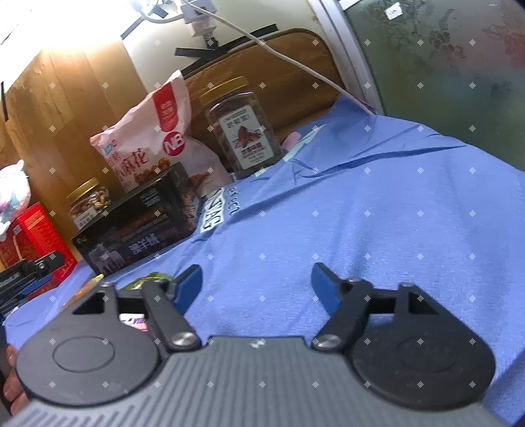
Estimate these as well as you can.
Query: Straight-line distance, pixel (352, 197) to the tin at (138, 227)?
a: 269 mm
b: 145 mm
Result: a: 269 mm
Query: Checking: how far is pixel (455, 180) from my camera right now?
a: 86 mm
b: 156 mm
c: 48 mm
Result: b: 156 mm
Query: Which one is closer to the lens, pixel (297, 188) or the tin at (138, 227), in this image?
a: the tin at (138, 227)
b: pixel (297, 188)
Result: b: pixel (297, 188)
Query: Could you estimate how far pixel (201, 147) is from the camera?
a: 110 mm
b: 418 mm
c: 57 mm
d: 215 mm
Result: b: 418 mm
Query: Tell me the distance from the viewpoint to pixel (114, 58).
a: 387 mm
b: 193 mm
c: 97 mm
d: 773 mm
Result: a: 387 mm
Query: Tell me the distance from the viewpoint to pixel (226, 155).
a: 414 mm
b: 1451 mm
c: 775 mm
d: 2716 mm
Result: a: 414 mm
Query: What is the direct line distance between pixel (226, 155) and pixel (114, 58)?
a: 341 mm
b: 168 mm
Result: a: 341 mm
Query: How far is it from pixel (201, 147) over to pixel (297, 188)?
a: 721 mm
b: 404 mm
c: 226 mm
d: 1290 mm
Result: c: 226 mm
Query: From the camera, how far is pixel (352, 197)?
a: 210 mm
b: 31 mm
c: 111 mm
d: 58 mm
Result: a: 210 mm
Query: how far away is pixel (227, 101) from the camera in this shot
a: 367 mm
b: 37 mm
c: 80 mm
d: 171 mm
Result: a: 367 mm
